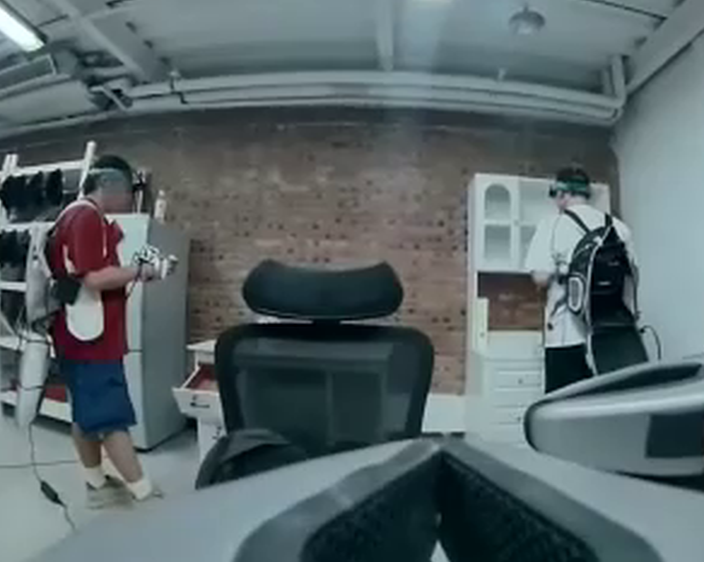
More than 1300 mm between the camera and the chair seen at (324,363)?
No.
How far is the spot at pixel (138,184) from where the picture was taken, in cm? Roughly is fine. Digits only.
278
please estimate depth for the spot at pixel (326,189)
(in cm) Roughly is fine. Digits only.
265
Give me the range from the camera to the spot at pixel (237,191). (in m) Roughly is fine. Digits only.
2.75
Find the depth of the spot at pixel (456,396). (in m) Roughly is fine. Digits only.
2.48
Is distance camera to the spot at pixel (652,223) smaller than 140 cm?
No.
